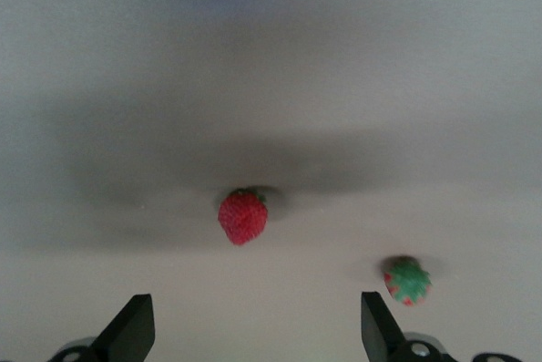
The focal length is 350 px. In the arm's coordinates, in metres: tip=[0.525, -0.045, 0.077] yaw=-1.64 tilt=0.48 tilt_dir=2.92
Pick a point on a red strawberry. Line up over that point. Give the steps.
Red strawberry: at (243, 210)
Going straight down, the gripper lands at: (273, 186)
Error right in the picture ≈ -0.017 m
Error up in the picture ≈ -0.005 m
Picture right, in the arm's axes = (cos(yaw), sin(yaw)) = (cos(-1.64), sin(-1.64)) = (-0.069, -0.998)
Picture up, in the arm's axes = (-sin(yaw), cos(yaw)) = (0.998, -0.069)
Move = error right * picture right + error up * picture up = -0.017 * (-0.069, -0.998) + (-0.005) * (0.998, -0.069) = (-0.004, 0.017) m
New position = tip + move = (0.525, -0.045) + (-0.004, 0.017) = (0.521, -0.028) m
Length of the move = sqrt((-0.004)^2 + 0.017^2) = 0.017 m
Lined up before the move (within 0.02 m)? 0.017 < 0.02, so yes
